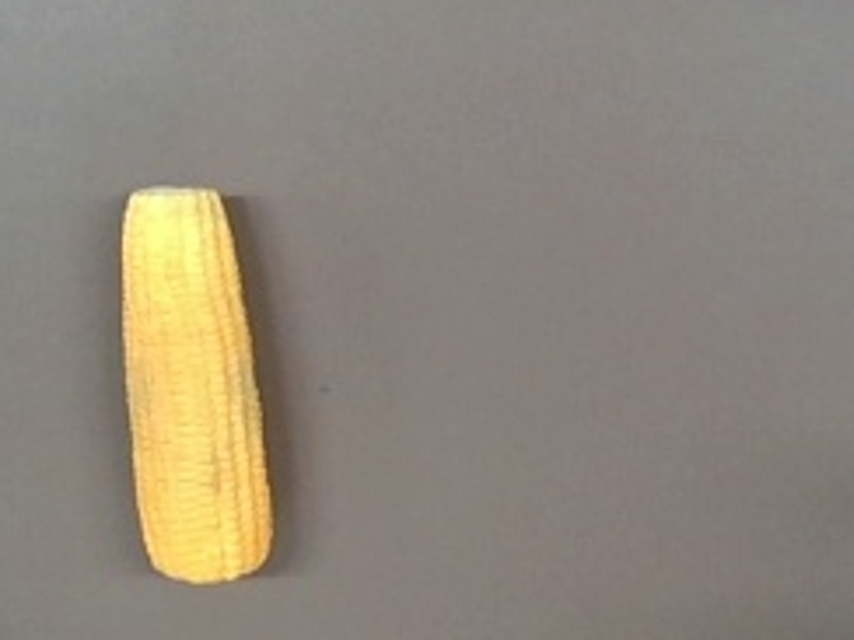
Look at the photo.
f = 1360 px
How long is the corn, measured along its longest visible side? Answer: 149 mm.
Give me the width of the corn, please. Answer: 49 mm.
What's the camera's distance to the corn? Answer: 508 mm.
